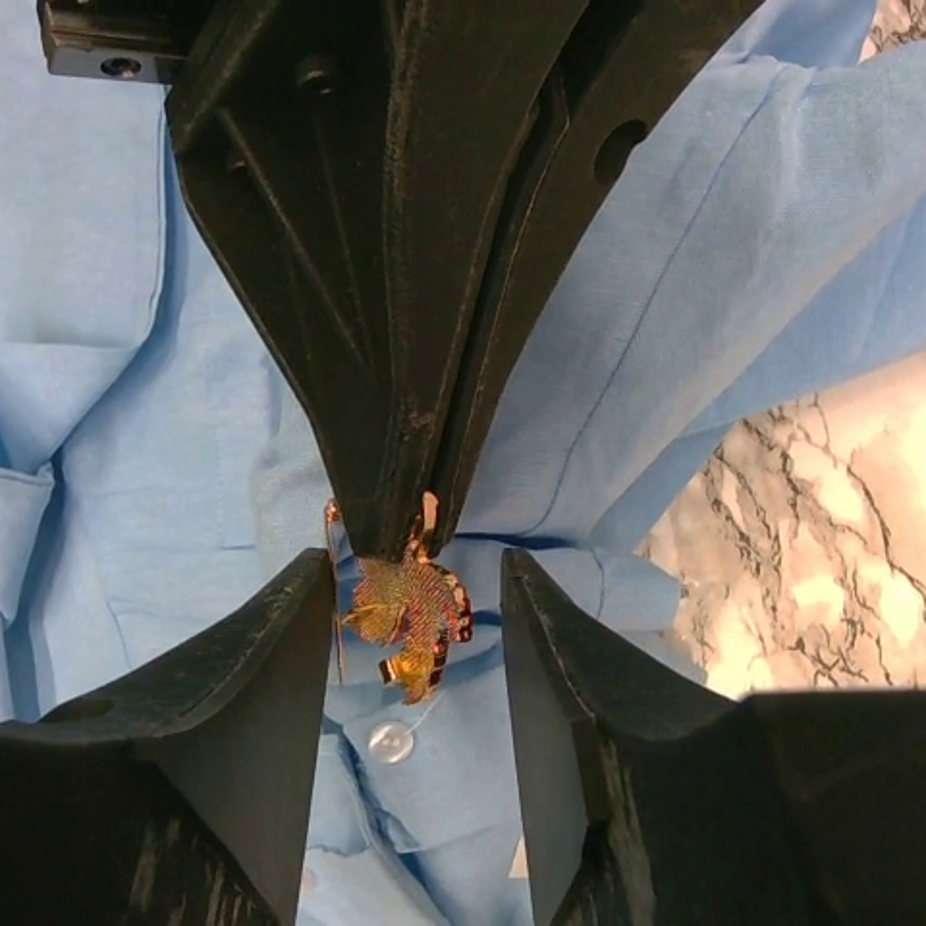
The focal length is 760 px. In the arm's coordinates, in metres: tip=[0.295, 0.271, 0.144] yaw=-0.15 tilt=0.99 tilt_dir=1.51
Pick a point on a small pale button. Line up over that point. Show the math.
Small pale button: at (392, 741)
Going straight down, the gripper lands at: (416, 567)
Gap right in the image ≈ -0.014 m
Gap up in the image ≈ -0.046 m
Image right, in the arm's axes = (cos(yaw), sin(yaw)) = (cos(-0.15), sin(-0.15)) = (0.989, -0.149)
Image up, in the arm's axes = (-sin(yaw), cos(yaw)) = (0.149, 0.989)
Move = gap right × image right + gap up × image up = -0.014 × (0.989, -0.149) + (-0.046) × (0.149, 0.989) = (-0.021, -0.043) m
Goal = tip + move = (0.295, 0.271) + (-0.021, -0.043) = (0.274, 0.228) m
Length of the move = √((-0.021)² + (-0.043)²) = 0.048 m
Lined up before the move (within 0.02 m)? 0.048 ≥ 0.02, so no
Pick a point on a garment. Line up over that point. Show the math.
Garment: at (87, 471)
Going straight down, the gripper lands at: (416, 567)
Gap right in the image ≈ -0.148 m
Gap up in the image ≈ 0.034 m
Image right, in the arm's axes = (cos(yaw), sin(yaw)) = (cos(-0.15), sin(-0.15)) = (0.989, -0.149)
Image up, in the arm's axes = (-sin(yaw), cos(yaw)) = (0.149, 0.989)
Move = gap right × image right + gap up × image up = -0.148 × (0.989, -0.149) + 0.034 × (0.149, 0.989) = (-0.141, 0.056) m
Goal = tip + move = (0.295, 0.271) + (-0.141, 0.056) = (0.154, 0.327) m
Length of the move = √((-0.141)² + 0.056²) = 0.152 m
Lined up before the move (within 0.02 m)? 0.152 ≥ 0.02, so no
